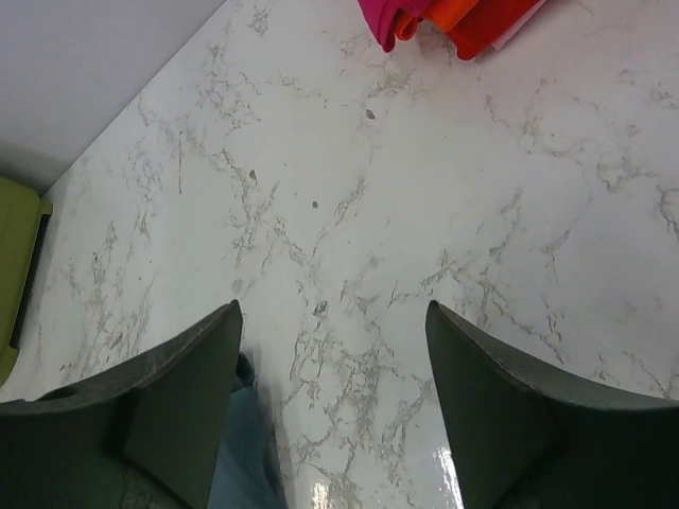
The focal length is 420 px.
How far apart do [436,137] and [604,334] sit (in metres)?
0.153

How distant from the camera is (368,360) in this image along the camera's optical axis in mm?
252

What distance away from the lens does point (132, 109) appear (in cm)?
63.3

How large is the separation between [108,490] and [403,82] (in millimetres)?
303

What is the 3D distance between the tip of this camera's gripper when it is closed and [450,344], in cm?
4.5

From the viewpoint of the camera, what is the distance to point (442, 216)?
0.251 m

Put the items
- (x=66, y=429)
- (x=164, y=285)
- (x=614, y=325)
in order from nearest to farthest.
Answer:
(x=66, y=429) < (x=614, y=325) < (x=164, y=285)

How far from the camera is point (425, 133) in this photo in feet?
0.912

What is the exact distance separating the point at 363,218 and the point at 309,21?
243mm

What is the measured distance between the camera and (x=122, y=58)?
0.592m

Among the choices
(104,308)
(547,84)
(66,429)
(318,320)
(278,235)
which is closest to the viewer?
(66,429)

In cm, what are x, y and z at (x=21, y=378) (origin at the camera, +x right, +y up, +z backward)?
(-44.5, -17.2, -57.6)

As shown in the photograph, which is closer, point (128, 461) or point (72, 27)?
point (128, 461)

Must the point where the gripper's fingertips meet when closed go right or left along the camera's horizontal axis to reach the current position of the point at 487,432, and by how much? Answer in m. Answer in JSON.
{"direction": "right", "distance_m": 0.035}

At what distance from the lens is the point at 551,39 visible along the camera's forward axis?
0.795ft

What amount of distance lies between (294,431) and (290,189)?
187mm

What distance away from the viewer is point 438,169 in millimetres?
263

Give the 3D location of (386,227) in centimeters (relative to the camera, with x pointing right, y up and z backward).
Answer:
(3.2, 1.9, -27.4)

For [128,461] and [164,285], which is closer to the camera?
[128,461]

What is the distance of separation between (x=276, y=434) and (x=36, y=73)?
0.628m

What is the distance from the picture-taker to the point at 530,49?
249 mm

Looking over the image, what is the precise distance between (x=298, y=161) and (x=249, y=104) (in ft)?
0.404

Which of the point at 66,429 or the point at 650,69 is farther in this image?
the point at 650,69

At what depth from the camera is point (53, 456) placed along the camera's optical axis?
0.053m

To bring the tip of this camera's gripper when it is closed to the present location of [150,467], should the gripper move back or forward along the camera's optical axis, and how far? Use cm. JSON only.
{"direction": "back", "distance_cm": 7.1}

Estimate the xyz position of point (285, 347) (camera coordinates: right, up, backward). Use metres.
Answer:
(-0.037, -0.065, -0.295)

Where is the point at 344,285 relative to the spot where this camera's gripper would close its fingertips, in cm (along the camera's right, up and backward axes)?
(0.6, 0.1, -13.1)
